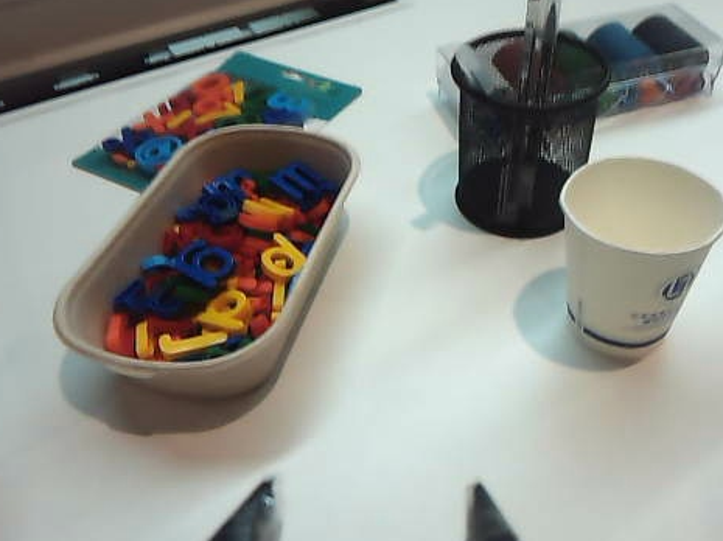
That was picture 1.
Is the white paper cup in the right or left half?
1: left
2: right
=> 2
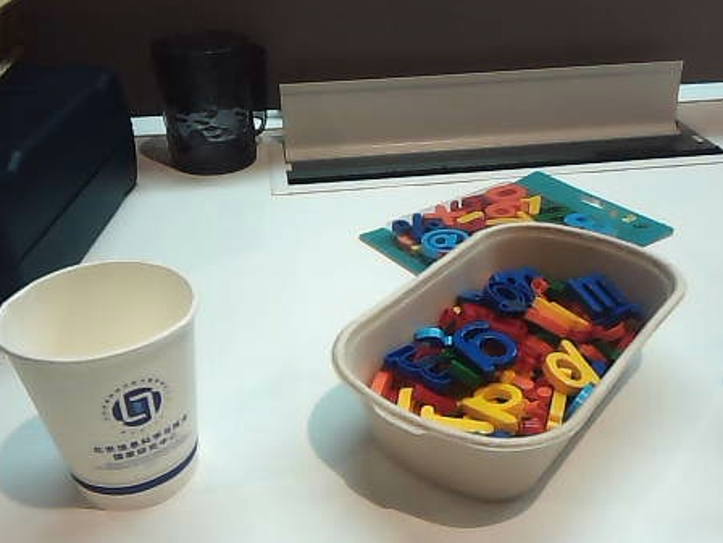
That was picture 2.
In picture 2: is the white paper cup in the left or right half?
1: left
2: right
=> 1
